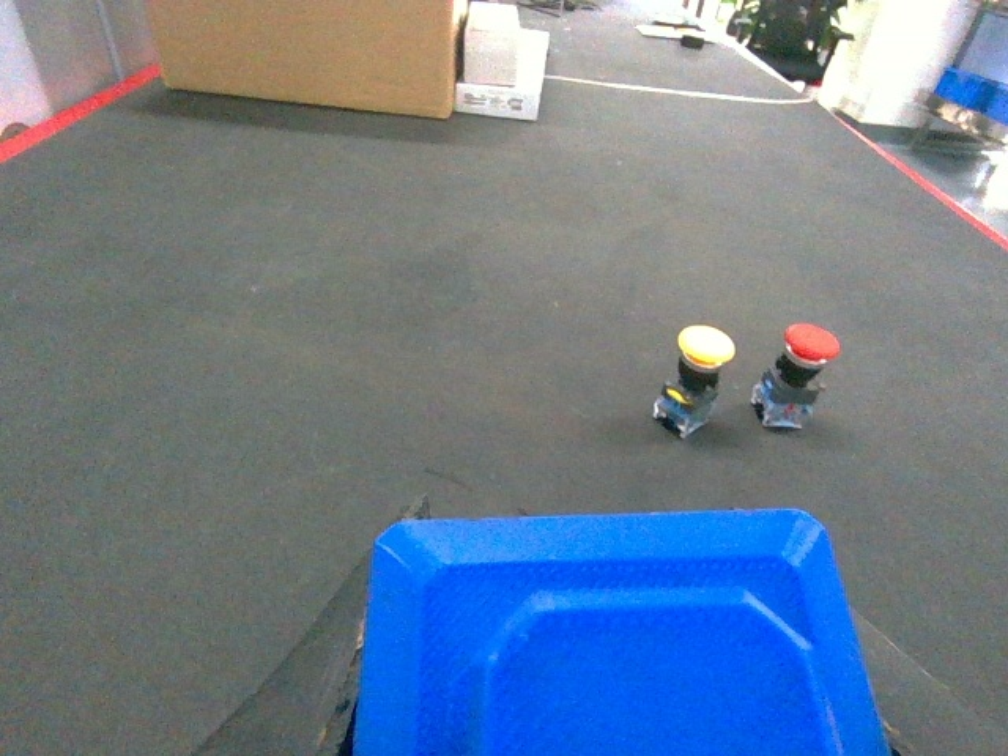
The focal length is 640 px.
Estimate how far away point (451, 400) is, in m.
0.494
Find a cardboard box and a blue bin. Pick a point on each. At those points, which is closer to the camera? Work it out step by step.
Cardboard box: pixel (515, 101), depth ≈ 105.7 cm
Blue bin: pixel (690, 633), depth ≈ 6.1 cm
Comparison: 6.1 < 105.7
Closer to the camera: blue bin
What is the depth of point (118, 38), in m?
1.026
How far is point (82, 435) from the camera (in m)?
0.433
